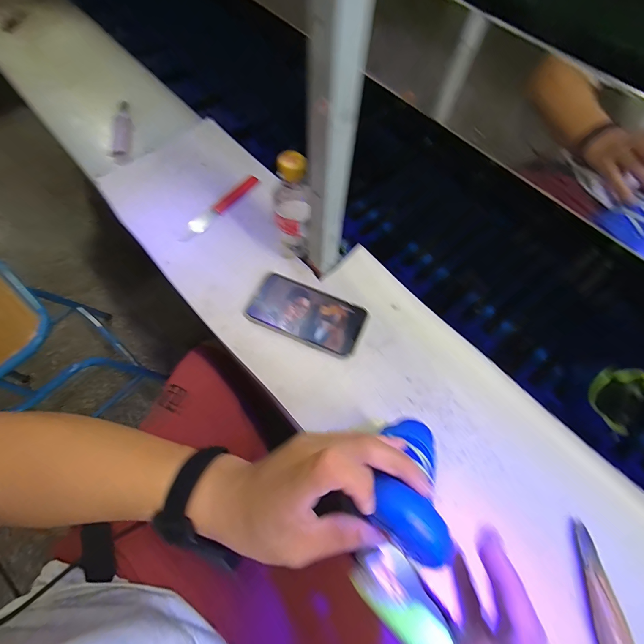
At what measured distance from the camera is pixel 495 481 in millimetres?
387

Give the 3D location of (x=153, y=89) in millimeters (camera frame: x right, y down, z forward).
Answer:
(-378, -521, 733)

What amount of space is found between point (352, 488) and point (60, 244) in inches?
69.09

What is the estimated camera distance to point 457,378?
1.431 feet

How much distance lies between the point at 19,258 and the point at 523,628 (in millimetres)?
1926

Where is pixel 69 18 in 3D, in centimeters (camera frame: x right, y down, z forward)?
(-58.7, -70.5, 76.1)

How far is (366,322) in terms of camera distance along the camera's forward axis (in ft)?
1.50

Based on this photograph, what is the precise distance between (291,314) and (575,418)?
43.9 cm

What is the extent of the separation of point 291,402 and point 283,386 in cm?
2.3

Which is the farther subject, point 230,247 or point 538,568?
point 230,247

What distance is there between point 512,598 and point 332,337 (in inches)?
12.03

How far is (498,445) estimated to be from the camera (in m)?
0.41

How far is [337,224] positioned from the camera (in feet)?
1.35

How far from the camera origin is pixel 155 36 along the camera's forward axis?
76.2cm

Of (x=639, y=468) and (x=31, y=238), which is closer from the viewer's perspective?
(x=639, y=468)

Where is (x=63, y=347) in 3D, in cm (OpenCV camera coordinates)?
(-92.4, 9.0, 116.8)

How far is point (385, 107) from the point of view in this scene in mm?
681

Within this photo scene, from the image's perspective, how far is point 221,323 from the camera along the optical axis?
0.46 meters

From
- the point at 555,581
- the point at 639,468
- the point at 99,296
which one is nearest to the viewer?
the point at 555,581

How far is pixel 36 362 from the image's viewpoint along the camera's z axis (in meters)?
1.14

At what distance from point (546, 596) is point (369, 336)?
336mm

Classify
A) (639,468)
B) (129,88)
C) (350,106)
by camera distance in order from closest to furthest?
(350,106), (639,468), (129,88)

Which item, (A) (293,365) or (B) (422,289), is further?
(B) (422,289)
